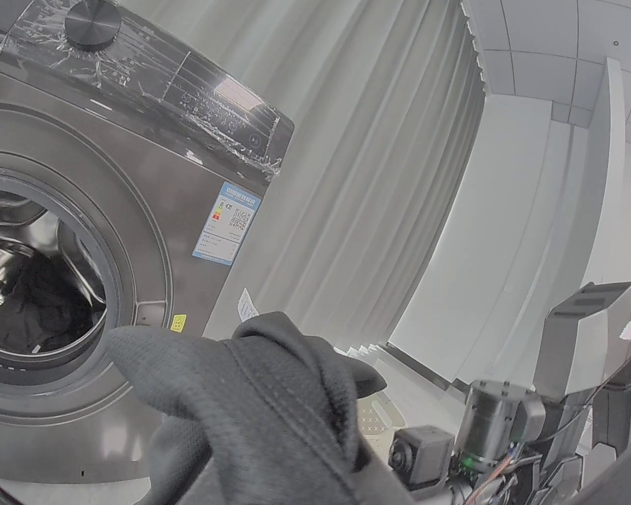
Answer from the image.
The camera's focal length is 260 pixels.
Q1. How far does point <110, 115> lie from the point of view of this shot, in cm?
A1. Point <110, 115> sits about 19.3 centimeters away.

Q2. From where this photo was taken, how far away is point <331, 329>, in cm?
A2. 155.0 centimeters from the camera.

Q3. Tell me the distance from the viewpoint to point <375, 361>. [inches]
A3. I'd estimate 79.0 inches.

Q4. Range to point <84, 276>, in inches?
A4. Maybe 17.5 inches.

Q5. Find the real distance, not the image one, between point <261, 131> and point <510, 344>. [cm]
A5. It comes to 256.6 centimeters.

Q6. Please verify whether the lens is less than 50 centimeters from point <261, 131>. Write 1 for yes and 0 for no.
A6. 1

